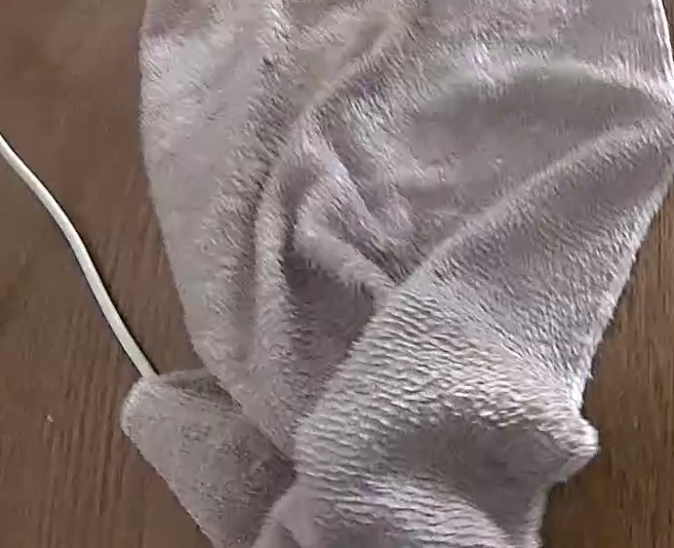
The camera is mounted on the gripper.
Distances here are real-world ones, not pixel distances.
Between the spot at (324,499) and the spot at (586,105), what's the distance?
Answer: 0.131 metres
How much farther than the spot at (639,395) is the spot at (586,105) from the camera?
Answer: 0.030 metres
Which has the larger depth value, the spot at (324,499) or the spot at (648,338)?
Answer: the spot at (648,338)
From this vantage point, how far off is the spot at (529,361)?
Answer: 0.162 metres
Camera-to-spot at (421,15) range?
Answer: 0.227 metres
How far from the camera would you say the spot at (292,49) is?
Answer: 0.227 metres
